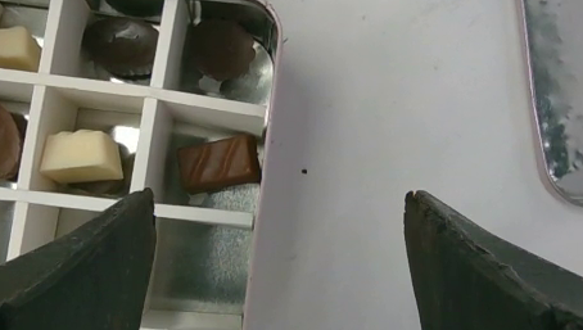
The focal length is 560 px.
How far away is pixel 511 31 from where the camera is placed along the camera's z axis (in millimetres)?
286

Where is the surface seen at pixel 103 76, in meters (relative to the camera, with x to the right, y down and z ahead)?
(-0.086, -0.041, 0.251)

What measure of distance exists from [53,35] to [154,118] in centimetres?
5.3

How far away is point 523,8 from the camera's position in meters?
0.284

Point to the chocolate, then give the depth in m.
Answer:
(218, 161), 0.240 m

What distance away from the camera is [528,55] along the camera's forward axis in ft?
0.923

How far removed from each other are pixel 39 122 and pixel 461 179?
19.3 centimetres

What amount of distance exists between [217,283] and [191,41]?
11.0 cm

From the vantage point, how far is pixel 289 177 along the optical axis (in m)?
0.268

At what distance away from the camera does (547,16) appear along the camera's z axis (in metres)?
0.287

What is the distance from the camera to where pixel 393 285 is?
26.7 cm

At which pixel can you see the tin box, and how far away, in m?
[37,84], 0.212 m

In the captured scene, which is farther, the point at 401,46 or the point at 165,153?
the point at 401,46

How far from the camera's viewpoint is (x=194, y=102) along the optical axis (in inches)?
8.53

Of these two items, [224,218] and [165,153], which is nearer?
[224,218]

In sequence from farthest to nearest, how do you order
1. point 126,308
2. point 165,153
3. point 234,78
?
point 234,78 → point 165,153 → point 126,308

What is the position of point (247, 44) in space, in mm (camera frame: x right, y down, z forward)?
(-20, -55, 250)

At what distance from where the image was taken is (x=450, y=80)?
28.0cm

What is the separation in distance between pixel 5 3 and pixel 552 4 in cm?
27.3
